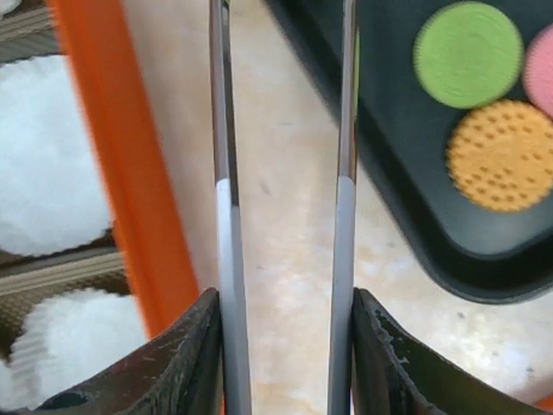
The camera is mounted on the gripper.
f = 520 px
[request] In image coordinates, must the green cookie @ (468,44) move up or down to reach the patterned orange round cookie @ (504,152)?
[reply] Down
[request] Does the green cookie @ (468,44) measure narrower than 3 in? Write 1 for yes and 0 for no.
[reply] 1
